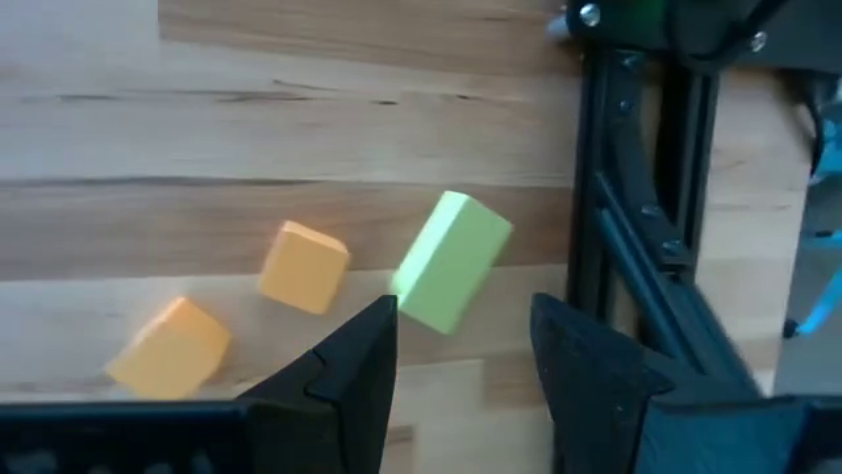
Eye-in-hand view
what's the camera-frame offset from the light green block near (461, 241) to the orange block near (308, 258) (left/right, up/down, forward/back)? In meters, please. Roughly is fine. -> 0.07 m left; 0.01 m down; 0.02 m back
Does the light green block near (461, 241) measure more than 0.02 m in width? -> yes
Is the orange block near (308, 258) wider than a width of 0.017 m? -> yes
